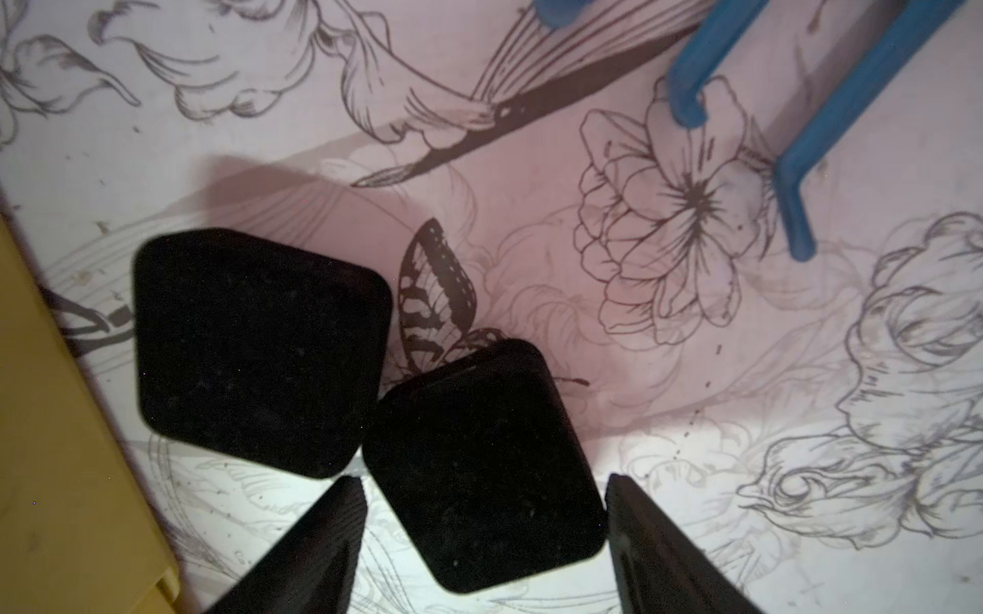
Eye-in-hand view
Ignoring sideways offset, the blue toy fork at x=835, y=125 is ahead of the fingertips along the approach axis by 2.4 centimeters.
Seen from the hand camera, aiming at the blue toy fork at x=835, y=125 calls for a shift up.
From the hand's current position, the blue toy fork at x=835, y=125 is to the right.
